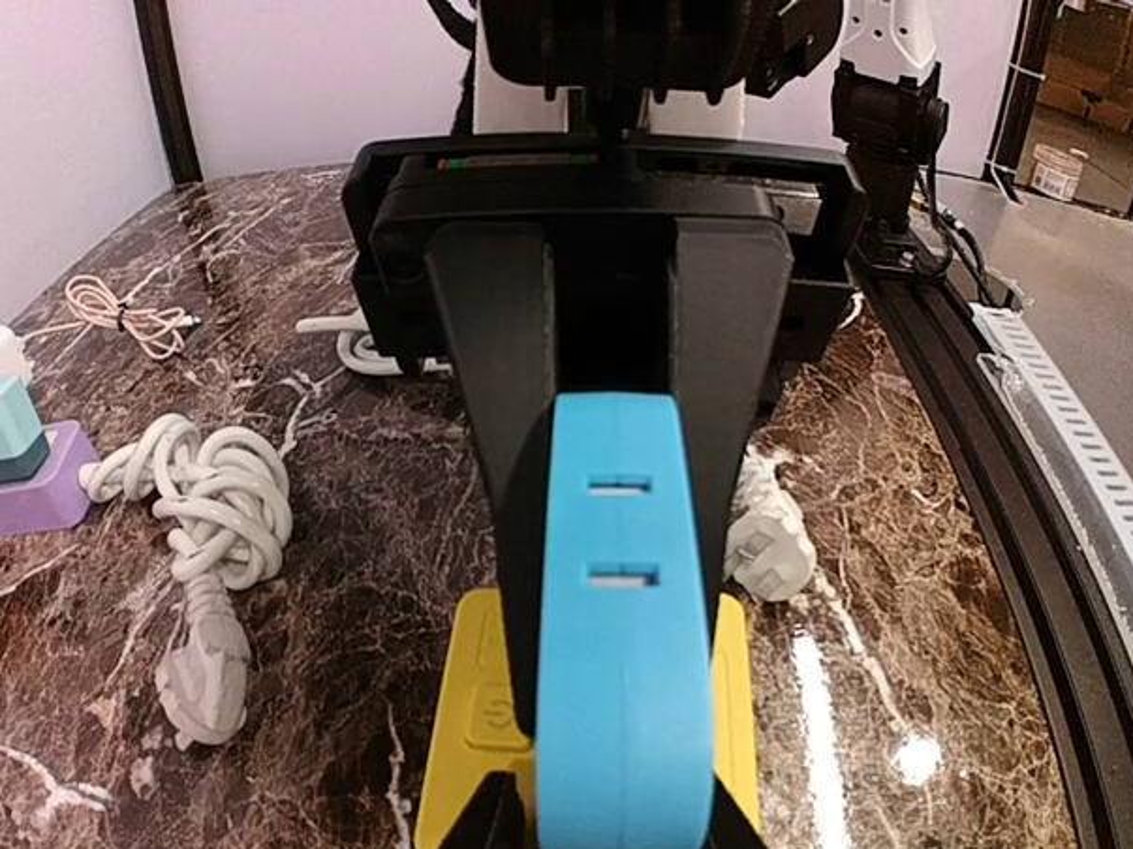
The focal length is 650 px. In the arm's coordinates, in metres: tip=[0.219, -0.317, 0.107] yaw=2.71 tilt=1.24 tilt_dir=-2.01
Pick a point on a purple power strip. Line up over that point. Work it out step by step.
Purple power strip: pixel (47, 502)
Spot straight below the gripper: (601, 795)
Gap right in the picture ~ -0.260 m
Gap up in the picture ~ 0.126 m
Picture right, in the arm's axes = (cos(yaw), sin(yaw)) = (cos(2.71), sin(2.71)) = (-0.908, 0.418)
Picture up, in the arm's axes = (-sin(yaw), cos(yaw)) = (-0.418, -0.908)
Move = gap right * picture right + gap up * picture up = -0.260 * (-0.908, 0.418) + 0.126 * (-0.418, -0.908) = (0.183, -0.223) m
Goal = tip + move = (0.219, -0.317) + (0.183, -0.223) = (0.402, -0.540) m
Distance to move = sqrt(0.183**2 + (-0.223)**2) = 0.288 m
Already lined up (within 0.02 m)? 0.288 >= 0.02, so no
